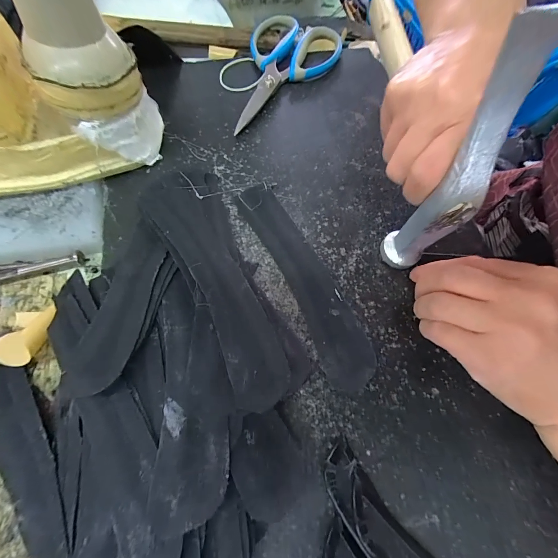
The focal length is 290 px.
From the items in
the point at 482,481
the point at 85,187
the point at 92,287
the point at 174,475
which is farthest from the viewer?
the point at 85,187

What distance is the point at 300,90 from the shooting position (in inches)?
11.95

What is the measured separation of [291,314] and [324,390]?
5.5 cm

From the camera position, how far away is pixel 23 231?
0.719 feet

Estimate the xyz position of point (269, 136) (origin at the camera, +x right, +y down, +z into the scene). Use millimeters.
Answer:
(-9, -137, 274)

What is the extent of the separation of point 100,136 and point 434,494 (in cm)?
32.4

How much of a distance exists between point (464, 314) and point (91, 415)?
0.217 meters

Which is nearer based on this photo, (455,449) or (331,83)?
(455,449)

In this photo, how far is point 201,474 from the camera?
0.139 meters

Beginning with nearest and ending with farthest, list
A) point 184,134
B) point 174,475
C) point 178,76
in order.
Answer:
point 174,475 → point 184,134 → point 178,76

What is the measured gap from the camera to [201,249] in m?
0.199

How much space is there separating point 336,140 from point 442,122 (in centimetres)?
13.9

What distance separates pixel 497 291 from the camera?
15.0cm

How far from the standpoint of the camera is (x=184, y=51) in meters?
0.327

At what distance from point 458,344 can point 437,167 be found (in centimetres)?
9.6

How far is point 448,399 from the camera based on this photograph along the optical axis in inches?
7.20

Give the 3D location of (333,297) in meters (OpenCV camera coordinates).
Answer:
(0.040, 0.014, 0.208)

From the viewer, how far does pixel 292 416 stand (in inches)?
6.94

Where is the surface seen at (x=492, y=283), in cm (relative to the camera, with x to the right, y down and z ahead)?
(11.6, 0.2, 15.4)

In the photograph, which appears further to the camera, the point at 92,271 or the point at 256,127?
the point at 256,127

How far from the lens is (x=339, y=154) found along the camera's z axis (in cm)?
27.0

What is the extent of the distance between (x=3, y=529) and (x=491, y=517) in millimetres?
283

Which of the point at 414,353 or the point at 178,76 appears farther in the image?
the point at 178,76
